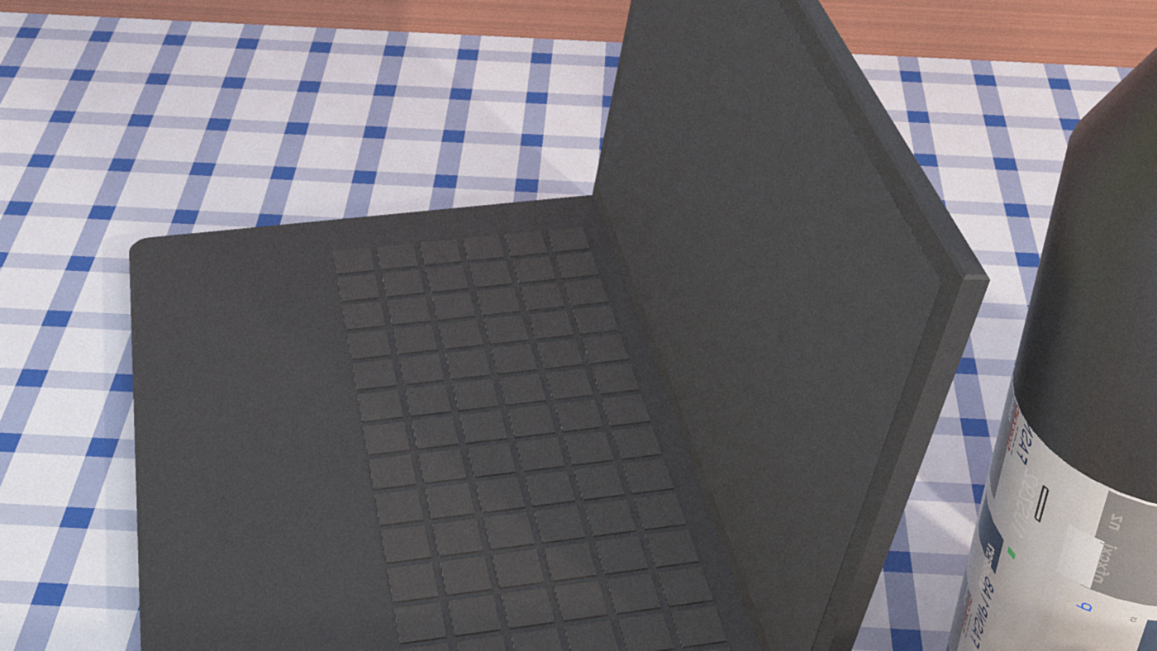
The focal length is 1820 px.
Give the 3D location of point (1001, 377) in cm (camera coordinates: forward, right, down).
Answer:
(76.1, 17.7, 2.2)

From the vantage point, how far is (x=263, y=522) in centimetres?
66.7

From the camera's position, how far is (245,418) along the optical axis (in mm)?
710

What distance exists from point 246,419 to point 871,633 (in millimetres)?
252

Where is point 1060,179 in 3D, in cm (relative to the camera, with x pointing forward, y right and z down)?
(47.9, 12.7, -3.8)

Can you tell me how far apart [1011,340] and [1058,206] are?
0.309 metres

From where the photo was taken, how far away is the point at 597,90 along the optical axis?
0.925 metres

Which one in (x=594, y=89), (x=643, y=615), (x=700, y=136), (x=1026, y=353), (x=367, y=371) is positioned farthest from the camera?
(x=594, y=89)

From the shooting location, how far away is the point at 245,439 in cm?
70.1

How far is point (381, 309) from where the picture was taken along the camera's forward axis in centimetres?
76.3

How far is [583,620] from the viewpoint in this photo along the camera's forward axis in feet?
2.086

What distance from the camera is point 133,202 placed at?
0.838 m

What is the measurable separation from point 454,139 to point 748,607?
1.097 ft

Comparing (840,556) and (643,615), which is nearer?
(840,556)

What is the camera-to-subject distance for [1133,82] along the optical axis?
1.507 feet

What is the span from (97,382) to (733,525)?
0.891 ft

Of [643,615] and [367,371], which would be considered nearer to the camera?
[643,615]

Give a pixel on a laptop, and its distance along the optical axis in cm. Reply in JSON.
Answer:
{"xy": [566, 381], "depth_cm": 73.2}
